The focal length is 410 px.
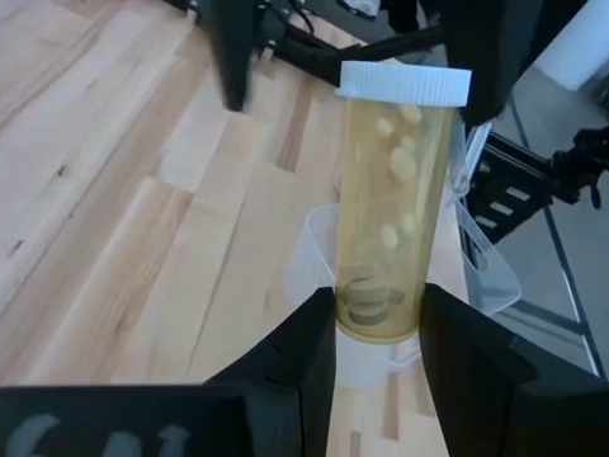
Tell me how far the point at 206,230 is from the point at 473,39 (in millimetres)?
312

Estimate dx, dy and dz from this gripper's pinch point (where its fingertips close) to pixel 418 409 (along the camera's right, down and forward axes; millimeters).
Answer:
(81, 139, 243)

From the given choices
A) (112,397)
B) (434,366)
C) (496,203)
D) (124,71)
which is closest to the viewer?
(112,397)

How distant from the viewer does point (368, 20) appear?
7.217 ft

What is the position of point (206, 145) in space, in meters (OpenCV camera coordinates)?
(-0.101, -0.086, 0.438)

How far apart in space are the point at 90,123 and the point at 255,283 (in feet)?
0.704

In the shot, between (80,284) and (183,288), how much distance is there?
2.79 inches

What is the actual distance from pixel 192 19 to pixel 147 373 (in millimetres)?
470

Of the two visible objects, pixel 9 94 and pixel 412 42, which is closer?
pixel 9 94

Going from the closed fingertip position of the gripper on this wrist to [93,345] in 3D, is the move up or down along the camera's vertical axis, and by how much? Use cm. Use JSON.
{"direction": "down", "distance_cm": 5.9}

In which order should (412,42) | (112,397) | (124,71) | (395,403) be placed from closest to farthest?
(112,397) → (395,403) → (124,71) → (412,42)

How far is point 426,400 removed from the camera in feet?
1.184

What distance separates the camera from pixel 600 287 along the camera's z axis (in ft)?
7.162

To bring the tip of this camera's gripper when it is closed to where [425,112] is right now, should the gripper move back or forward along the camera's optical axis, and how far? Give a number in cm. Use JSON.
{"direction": "back", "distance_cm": 3.0}

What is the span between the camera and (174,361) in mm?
301

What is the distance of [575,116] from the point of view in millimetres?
3702

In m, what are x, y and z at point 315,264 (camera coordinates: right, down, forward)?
(0.009, 0.028, 0.321)

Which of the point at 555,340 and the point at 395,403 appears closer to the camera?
the point at 395,403

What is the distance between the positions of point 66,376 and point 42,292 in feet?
0.204

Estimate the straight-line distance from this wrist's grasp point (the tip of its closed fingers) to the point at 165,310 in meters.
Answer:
0.249

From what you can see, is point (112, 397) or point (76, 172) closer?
point (112, 397)

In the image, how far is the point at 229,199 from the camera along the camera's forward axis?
16.05 inches

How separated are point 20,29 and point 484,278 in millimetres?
539

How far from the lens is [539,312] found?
185.3cm

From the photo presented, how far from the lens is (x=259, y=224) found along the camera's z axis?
405 mm

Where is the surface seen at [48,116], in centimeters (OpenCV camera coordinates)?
(-22.6, -10.0, 38.2)

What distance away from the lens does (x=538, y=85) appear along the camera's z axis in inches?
148.72
